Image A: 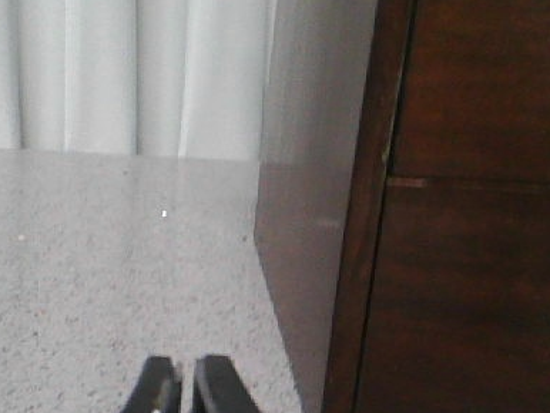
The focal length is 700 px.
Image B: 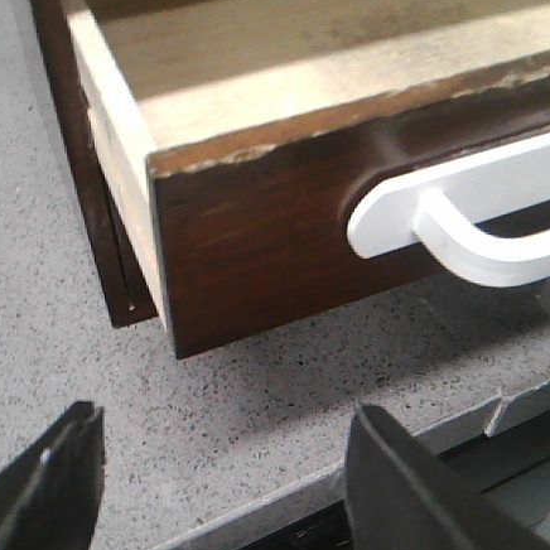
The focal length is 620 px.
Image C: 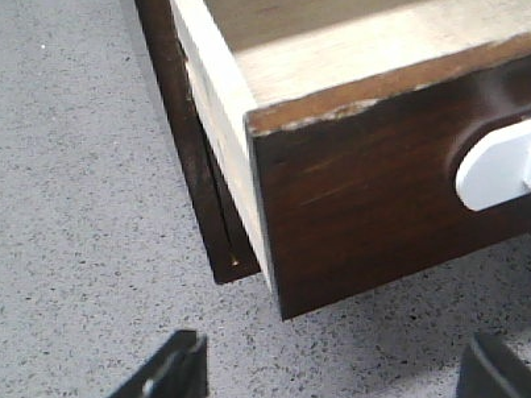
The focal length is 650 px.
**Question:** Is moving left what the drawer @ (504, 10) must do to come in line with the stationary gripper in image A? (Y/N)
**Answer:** Y

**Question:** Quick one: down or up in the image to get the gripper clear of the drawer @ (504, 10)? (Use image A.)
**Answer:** down

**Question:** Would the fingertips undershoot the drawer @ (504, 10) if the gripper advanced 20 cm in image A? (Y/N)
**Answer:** N

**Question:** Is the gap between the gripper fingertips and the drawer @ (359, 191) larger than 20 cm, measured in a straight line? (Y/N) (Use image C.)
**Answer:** N

